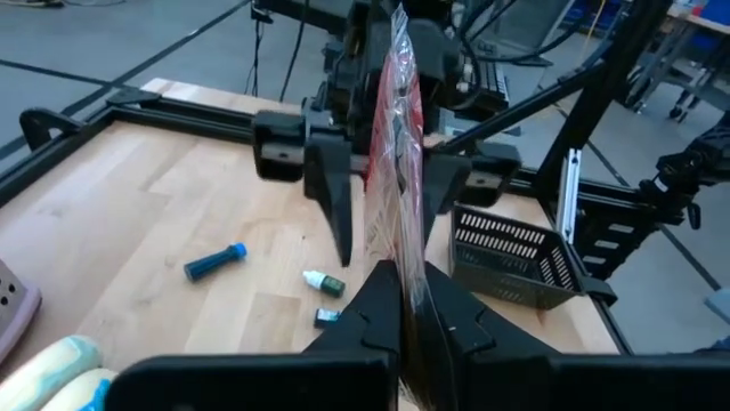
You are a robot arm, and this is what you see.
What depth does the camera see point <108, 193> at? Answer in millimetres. 456 millimetres
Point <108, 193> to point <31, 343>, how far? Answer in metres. 0.203 metres
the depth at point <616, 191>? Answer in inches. 26.9 inches
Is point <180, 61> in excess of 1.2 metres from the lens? yes
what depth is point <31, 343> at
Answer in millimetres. 307 millimetres
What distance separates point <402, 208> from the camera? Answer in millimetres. 98 millimetres
